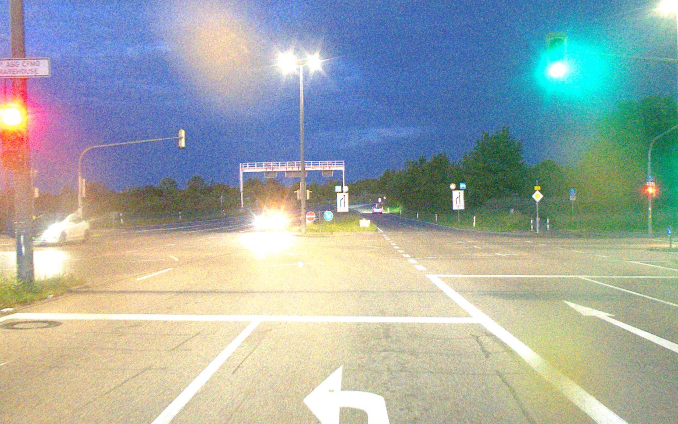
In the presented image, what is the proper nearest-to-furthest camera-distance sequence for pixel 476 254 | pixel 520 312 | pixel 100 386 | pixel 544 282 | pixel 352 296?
pixel 100 386 < pixel 520 312 < pixel 352 296 < pixel 544 282 < pixel 476 254

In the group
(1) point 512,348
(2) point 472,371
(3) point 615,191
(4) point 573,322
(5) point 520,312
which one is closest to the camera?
(2) point 472,371

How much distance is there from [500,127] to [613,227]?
87.5 ft

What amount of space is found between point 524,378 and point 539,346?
1.62 meters

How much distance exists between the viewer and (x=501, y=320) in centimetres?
1040

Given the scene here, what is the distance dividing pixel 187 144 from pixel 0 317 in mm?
39049

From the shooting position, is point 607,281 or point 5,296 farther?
point 607,281

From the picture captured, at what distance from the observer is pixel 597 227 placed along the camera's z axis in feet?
168

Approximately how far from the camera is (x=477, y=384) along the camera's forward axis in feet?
21.5

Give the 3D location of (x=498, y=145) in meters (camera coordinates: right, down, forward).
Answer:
(16.88, -6.66, 74.11)

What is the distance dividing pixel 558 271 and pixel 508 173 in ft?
185

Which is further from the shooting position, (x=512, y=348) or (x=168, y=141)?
(x=168, y=141)

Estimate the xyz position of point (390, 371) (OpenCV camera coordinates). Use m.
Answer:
(0.51, 1.52, 7.05)

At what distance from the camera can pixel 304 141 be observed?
48313 millimetres

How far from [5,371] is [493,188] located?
232 ft

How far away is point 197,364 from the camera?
24.2 feet

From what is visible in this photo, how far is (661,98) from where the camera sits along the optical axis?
6172 cm

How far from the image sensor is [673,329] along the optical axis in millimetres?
9536

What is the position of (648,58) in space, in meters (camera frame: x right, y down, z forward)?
(9.29, -4.38, 20.85)

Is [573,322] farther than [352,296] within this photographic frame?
No

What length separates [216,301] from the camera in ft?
41.5

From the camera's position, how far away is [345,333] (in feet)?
30.1

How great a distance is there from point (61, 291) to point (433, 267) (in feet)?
35.6
